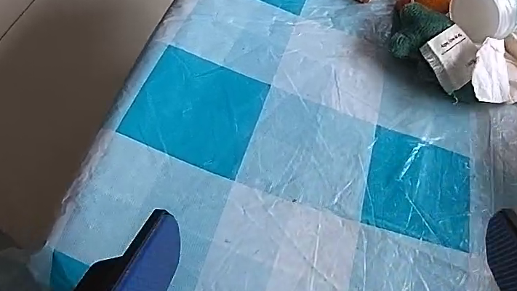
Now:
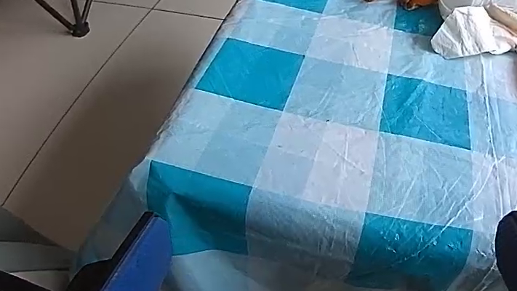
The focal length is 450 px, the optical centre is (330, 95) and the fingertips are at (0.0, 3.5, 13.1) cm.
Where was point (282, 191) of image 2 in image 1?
out of view
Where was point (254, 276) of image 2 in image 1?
out of view
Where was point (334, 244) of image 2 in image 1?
out of view
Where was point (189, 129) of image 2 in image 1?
[105, 204]
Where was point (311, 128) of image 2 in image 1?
[272, 213]
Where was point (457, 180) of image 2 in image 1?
out of view
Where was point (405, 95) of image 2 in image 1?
[396, 162]
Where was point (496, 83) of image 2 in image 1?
[503, 146]
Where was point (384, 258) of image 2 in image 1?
out of view
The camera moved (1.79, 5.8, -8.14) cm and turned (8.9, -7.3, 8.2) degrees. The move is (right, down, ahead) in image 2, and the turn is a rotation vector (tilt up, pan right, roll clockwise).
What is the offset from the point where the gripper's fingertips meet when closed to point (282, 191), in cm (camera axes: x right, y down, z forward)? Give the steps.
Match in image 1: out of view, so can't triangulate
Estimated depth ≈ 21.5 cm
Right of the camera = (x - centre x) * depth / focal length = (282 - 330) * 21.5 / 450 = -2.3 cm
Down from the camera = (y - centre y) * depth / focal length = (191 - 95) * 21.5 / 450 = 4.6 cm
Offset = (right, down, depth) - fingertips = (-2.3, 4.6, 21.5) - (0.0, 3.5, 13.1) = (-2.3, 1.1, 8.4) cm
If I closed now, would that point be between the fingertips? no
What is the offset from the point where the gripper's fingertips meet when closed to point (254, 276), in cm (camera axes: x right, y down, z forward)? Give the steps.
Match in image 1: out of view, so can't triangulate
Estimated depth ≈ 24.8 cm
Right of the camera ≈ -4.5 cm
Down from the camera ≈ 10.7 cm
Offset = (right, down, depth) - fingertips = (-4.5, 10.7, 24.8) - (0.0, 3.5, 13.1) = (-4.5, 7.2, 11.7) cm
If I closed now, would that point be between the fingertips? no
